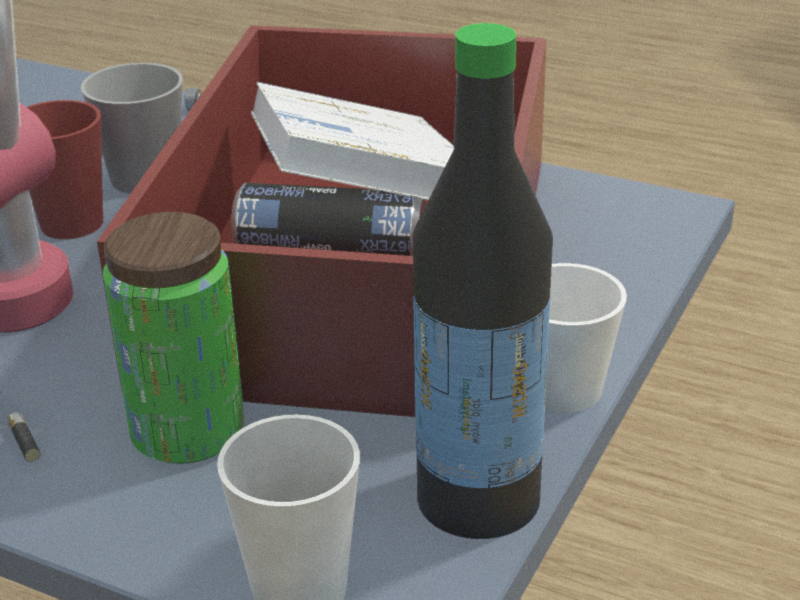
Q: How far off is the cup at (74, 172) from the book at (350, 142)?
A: 27.0 cm
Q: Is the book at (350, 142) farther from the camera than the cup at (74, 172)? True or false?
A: false
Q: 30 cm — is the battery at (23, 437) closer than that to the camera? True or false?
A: false
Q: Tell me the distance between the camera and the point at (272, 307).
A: 85.8 cm
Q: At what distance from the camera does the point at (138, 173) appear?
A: 114.7 cm
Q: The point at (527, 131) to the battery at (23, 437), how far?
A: 41.6 cm
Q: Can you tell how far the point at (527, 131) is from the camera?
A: 97.7 cm
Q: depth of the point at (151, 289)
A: 77.8 cm
